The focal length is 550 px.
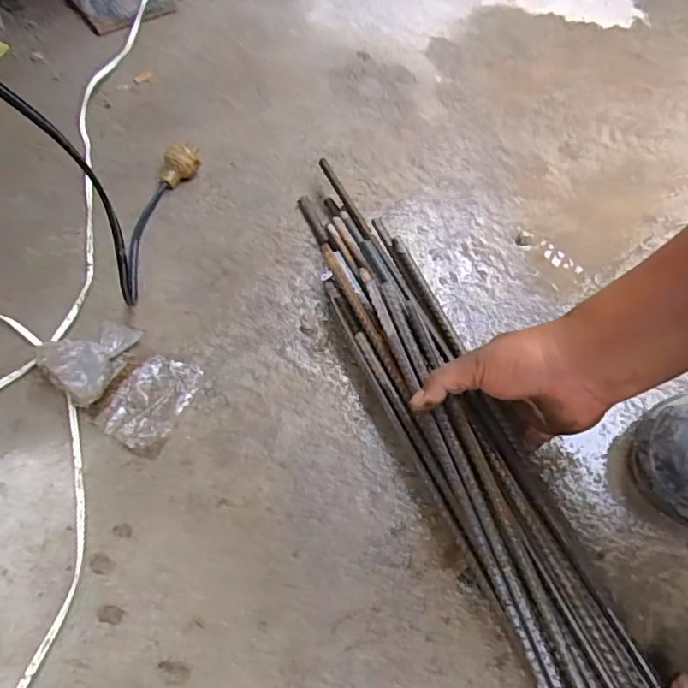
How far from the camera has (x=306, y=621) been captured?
40.9 centimetres

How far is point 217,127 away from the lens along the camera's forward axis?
0.670 metres

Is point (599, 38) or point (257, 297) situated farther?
point (599, 38)

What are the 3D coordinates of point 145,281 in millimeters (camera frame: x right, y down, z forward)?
(-199, -62, 548)

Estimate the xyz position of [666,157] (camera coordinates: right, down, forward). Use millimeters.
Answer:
(396, -230, 676)

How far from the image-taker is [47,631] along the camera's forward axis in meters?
0.392

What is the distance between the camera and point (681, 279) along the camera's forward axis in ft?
1.071

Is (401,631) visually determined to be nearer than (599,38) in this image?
Yes

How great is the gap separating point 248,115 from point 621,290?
512 millimetres

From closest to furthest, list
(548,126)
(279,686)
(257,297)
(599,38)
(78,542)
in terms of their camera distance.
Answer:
1. (279,686)
2. (78,542)
3. (257,297)
4. (548,126)
5. (599,38)

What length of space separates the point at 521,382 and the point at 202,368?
28.2 cm

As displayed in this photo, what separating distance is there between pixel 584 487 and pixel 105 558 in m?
0.392

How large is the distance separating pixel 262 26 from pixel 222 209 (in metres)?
0.354

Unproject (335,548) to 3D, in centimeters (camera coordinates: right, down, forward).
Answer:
(-0.7, 16.3, 43.7)

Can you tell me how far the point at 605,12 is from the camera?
0.841m

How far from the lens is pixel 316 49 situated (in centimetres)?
76.3

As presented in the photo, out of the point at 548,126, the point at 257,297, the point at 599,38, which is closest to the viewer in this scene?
the point at 257,297

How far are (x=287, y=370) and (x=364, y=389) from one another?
0.075 m

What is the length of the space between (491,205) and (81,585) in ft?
1.788

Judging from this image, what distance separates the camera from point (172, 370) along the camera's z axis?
0.501 metres

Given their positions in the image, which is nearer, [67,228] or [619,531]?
[619,531]

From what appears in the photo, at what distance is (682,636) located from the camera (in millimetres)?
414

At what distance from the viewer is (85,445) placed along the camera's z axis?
46.0cm
